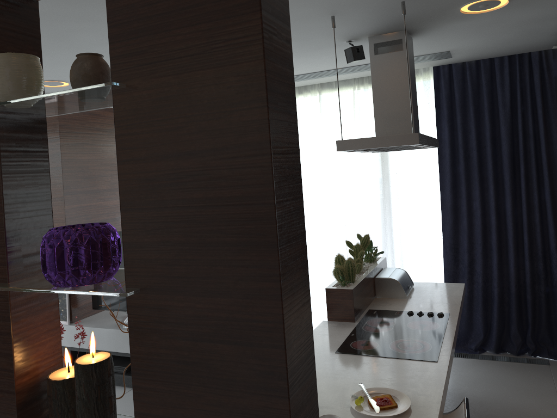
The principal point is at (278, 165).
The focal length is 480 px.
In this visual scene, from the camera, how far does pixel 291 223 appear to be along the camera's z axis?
710mm

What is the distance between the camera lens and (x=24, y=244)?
0.92 m

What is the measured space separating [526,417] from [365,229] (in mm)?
2009

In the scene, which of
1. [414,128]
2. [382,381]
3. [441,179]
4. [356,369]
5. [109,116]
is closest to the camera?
[382,381]

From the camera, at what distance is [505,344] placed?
164 inches

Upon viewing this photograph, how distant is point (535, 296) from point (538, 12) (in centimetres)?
243

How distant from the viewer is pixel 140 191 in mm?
755

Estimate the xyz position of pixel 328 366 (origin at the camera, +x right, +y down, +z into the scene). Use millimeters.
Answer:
(239, 964, 2312)

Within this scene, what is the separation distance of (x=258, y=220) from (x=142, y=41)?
0.33 m

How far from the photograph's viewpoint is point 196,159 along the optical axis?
2.33ft

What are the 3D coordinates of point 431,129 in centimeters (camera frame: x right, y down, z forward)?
(139, -33, 437)

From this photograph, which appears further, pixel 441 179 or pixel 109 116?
pixel 109 116

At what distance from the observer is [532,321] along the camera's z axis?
4.03 metres

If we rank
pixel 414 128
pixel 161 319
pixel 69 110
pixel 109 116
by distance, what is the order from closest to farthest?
pixel 161 319 < pixel 69 110 < pixel 414 128 < pixel 109 116

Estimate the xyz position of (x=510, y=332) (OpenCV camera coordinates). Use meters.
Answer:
(1.99, 1.43, 4.13)

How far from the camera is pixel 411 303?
3.23 m

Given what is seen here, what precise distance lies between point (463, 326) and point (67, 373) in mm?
4093

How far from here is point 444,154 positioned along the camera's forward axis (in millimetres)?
4319

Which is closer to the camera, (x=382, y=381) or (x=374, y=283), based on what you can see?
(x=382, y=381)

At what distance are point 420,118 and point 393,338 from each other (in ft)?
7.83

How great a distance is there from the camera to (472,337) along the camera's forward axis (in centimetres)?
429

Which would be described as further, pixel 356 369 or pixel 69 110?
pixel 356 369

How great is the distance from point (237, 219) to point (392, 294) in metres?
2.96
